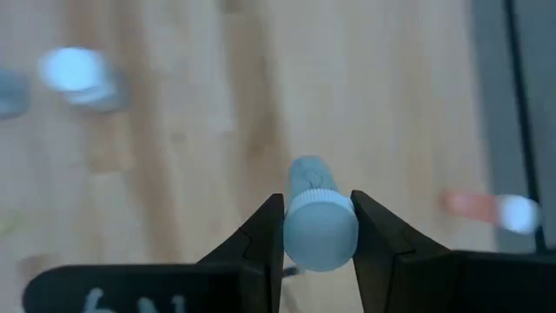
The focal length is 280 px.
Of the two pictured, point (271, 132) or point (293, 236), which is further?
point (271, 132)

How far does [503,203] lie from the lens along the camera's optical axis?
20.2 centimetres

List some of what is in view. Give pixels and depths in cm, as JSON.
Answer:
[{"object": "small pale bluish bottle", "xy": [319, 228], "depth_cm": 9.0}, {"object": "red bottle", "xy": [478, 206], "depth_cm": 22.2}]

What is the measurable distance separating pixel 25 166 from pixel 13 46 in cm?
13.0

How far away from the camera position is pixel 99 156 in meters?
0.32

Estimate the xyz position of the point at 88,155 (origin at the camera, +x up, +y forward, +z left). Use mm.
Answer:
(4, 320, 220)

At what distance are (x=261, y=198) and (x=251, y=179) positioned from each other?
0.03 metres

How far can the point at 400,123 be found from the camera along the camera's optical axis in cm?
31.5

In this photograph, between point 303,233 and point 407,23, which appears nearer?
point 303,233

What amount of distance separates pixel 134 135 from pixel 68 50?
4.35 inches

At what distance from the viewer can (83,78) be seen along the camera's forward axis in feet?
0.81

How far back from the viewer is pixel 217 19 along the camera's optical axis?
1.162 feet

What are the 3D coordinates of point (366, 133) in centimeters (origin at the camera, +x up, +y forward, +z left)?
(3.0, 33.7, -10.1)

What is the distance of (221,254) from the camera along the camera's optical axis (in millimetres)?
63

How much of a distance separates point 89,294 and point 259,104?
34.1cm

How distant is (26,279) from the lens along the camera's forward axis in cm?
30.6

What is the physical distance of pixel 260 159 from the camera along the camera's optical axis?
1.204 feet
